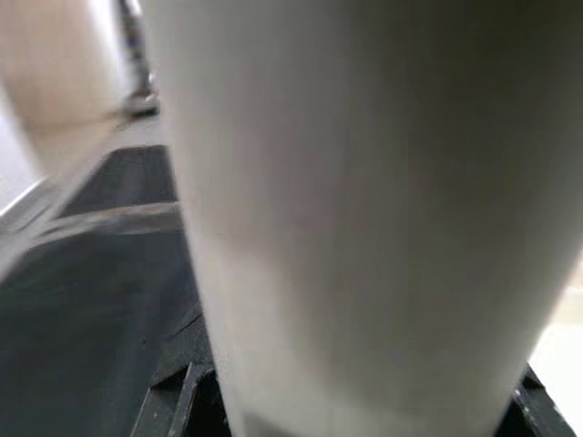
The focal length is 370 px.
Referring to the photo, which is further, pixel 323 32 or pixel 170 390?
pixel 170 390

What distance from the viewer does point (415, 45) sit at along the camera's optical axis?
3.4cm

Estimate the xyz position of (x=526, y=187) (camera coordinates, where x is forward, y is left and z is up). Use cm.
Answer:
(4.0, -2.6, 0.3)

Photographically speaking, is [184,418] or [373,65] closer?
[373,65]

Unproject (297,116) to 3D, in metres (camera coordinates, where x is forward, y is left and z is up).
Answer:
(0.039, -0.001, 0.010)

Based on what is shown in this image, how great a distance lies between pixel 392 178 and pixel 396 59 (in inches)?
0.47

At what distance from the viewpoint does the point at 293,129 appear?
4.0 cm

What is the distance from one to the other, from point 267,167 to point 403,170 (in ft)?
0.049

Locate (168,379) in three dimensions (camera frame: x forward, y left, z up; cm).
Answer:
(6.3, 2.1, -2.8)

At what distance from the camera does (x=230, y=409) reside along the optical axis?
65mm

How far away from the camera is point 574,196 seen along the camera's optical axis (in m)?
0.043

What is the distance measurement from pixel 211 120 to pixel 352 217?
0.020 metres

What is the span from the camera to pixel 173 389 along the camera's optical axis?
0.205 ft

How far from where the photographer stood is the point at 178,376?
6.4 cm

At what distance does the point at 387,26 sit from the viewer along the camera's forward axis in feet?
0.112

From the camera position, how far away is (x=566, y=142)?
0.039 metres

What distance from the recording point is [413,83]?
0.036 meters

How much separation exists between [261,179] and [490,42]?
1.05 inches

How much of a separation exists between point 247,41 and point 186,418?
0.182 feet

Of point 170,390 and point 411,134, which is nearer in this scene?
point 411,134
